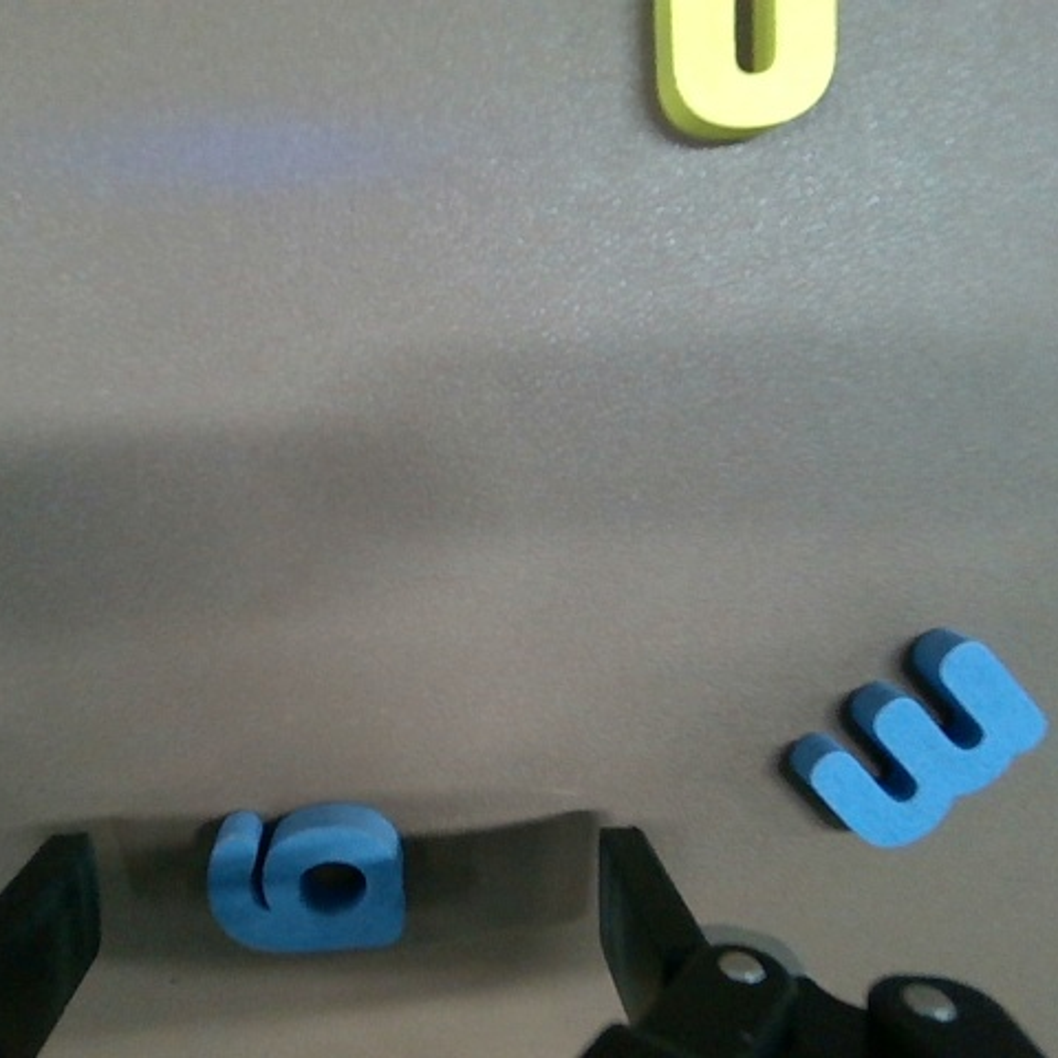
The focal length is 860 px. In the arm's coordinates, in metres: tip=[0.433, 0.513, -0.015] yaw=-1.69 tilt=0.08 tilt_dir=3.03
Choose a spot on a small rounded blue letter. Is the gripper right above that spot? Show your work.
Small rounded blue letter: at (309, 884)
Where the gripper would land: (349, 843)
Gap right in the picture ≈ -0.006 m
Gap up in the picture ≈ 0.002 m
Picture right, in the arm's axes = (cos(yaw), sin(yaw)) = (cos(-1.69), sin(-1.69)) = (-0.119, -0.993)
Picture up, in the arm's axes = (-sin(yaw), cos(yaw)) = (0.993, -0.119)
Move = gap right × picture right + gap up × picture up = -0.006 × (-0.119, -0.993) + 0.002 × (0.993, -0.119) = (0.003, 0.006) m
Target = tip + move = (0.433, 0.513) + (0.003, 0.006) = (0.436, 0.519) m
Distance to move = √(0.003² + 0.006²) = 0.007 m
Lined up (within 0.02 m)? 0.007 < 0.02, so yes
